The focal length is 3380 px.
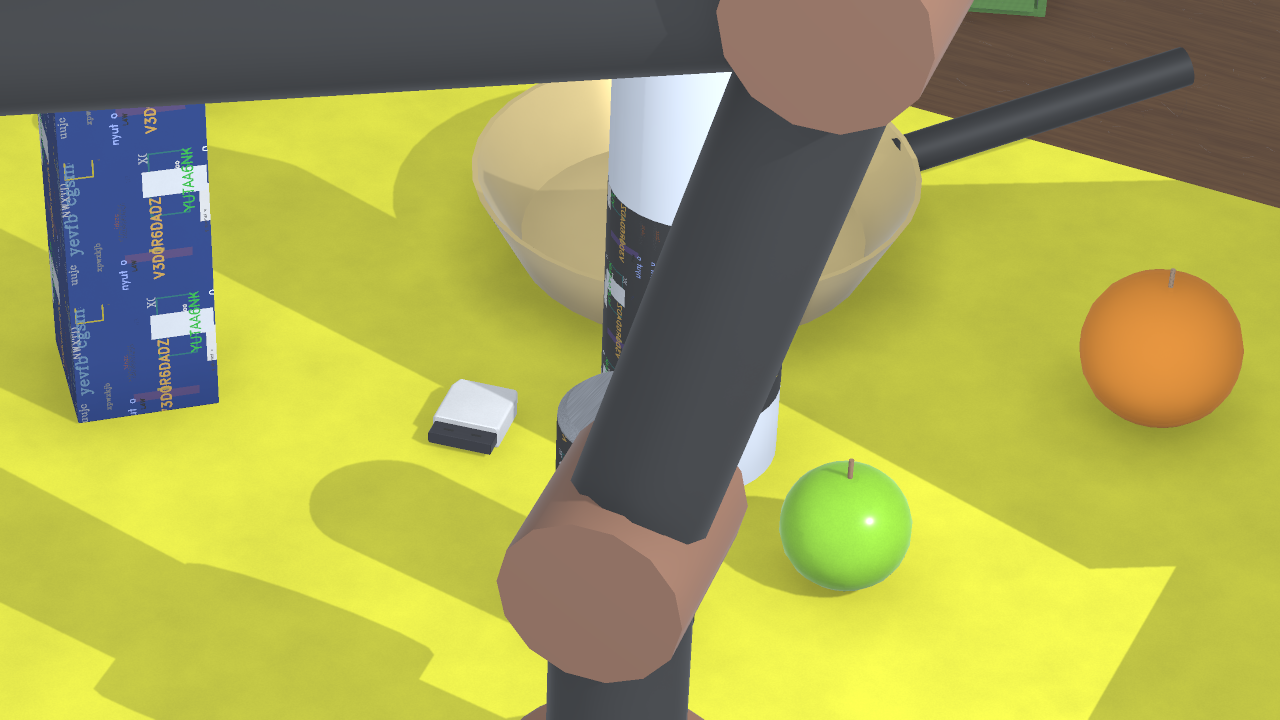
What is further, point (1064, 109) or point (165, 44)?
point (1064, 109)

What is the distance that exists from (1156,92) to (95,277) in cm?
60.3

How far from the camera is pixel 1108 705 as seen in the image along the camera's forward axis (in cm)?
152.9

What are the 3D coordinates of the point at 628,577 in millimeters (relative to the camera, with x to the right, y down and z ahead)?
(-4, 85, 1318)

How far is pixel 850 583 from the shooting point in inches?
61.64

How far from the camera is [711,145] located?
122.7 centimetres

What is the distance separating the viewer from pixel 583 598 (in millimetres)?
1332

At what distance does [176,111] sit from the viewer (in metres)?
1.587

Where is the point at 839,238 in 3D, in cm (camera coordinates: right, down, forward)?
(10.8, -6.6, 182.6)

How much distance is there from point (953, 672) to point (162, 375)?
1.385 feet

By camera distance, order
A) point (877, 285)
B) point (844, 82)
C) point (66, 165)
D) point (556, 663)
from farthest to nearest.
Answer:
point (877, 285), point (66, 165), point (556, 663), point (844, 82)

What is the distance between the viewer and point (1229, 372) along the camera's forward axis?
1669mm

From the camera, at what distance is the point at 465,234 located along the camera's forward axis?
5.982 feet

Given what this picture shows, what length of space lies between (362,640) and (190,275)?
0.214m

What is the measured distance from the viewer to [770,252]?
122.9 cm

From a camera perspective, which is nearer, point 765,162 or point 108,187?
point 765,162

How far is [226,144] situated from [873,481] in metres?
0.500
